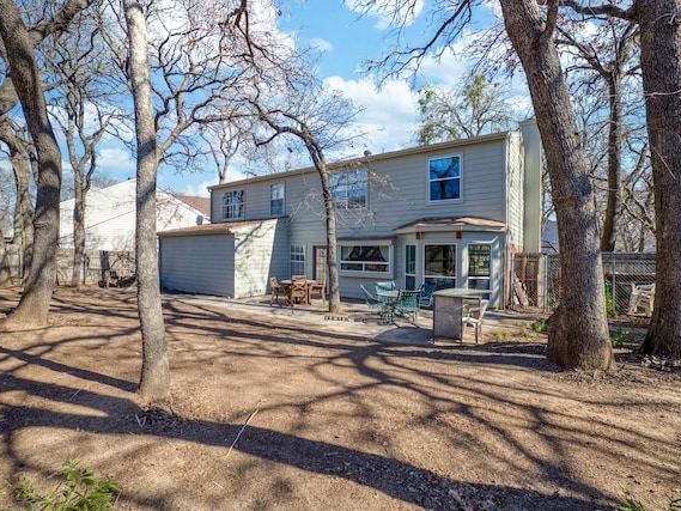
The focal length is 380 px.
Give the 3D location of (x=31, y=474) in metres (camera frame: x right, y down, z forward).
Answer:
(-2.15, 1.52, 2.55)

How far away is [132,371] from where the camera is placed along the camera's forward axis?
15.5 ft

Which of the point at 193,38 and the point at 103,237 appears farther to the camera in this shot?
the point at 103,237

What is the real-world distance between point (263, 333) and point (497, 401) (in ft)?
16.1

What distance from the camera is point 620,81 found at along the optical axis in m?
13.6

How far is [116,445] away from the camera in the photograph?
299 centimetres

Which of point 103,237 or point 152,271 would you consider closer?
point 152,271

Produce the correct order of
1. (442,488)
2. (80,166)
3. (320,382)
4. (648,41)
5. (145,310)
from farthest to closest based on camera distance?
1. (80,166)
2. (648,41)
3. (320,382)
4. (145,310)
5. (442,488)

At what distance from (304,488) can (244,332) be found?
552cm

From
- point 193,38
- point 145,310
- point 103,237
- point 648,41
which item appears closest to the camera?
point 145,310

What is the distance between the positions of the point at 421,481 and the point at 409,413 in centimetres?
110

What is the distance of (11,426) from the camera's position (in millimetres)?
3218

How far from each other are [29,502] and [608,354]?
6.04 m

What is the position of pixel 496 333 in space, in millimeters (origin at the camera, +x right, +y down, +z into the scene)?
(3250, 1629, 7985)

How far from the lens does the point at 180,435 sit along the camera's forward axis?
322 centimetres

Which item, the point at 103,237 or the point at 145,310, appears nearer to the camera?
the point at 145,310

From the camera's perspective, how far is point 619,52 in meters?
11.6

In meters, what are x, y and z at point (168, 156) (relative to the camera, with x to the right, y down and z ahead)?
(-7.59, -4.37, 16.30)

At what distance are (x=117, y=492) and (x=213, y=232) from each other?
13.0 m

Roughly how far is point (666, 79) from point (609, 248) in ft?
35.1

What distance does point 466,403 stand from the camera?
4.01 metres

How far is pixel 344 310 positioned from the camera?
1135 centimetres

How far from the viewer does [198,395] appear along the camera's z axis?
410 cm
